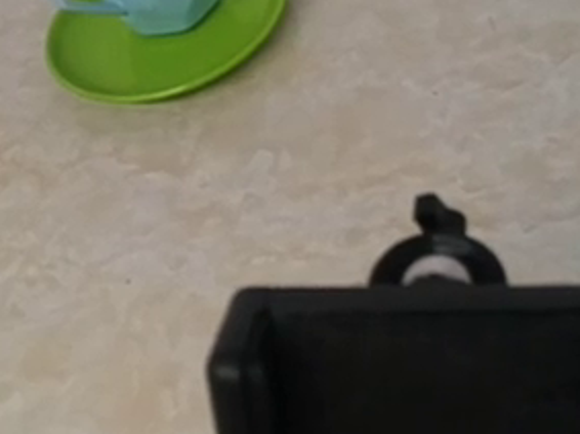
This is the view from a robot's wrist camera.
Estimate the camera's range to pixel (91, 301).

50.1 cm

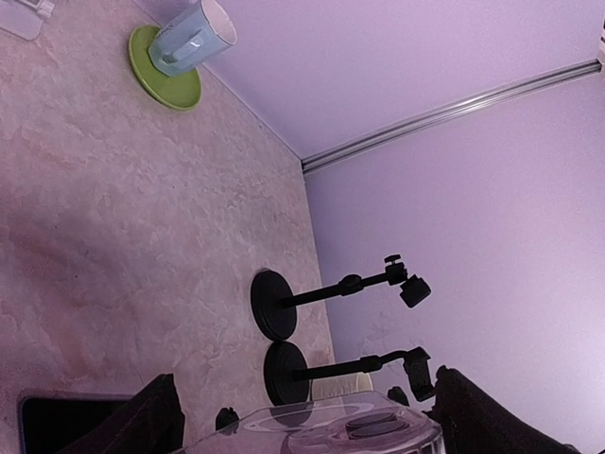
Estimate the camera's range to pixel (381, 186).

83.5 cm

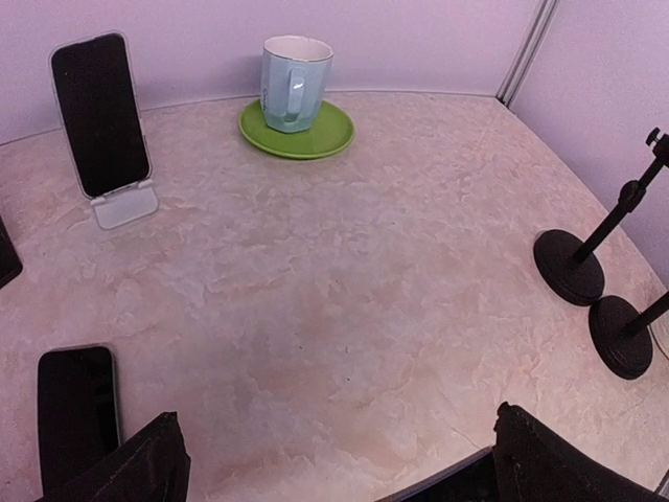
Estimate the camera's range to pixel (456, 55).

62.4 cm

